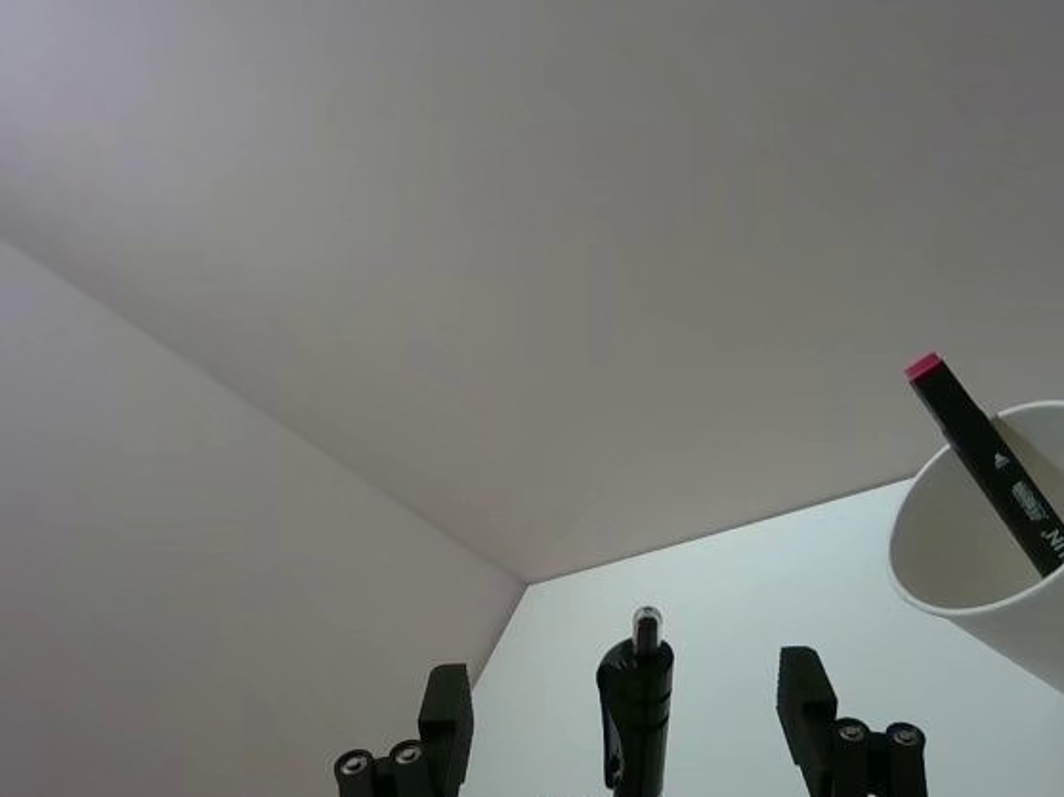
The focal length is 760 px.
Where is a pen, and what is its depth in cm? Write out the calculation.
Position in the image: (637, 715)
Opposite edges: (602, 718), (669, 718)
Size in pixels = 669 - 602 = 67 px
Actual size: about 1.6 cm
Distance from the camera = focal length * actual size / size in pixels = 760 * 1.6 / 67 = 18.1 cm
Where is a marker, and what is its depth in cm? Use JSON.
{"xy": [982, 461], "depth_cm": 28.9}
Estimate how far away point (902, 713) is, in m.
0.404
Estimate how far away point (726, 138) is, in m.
0.351
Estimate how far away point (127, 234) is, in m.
0.636
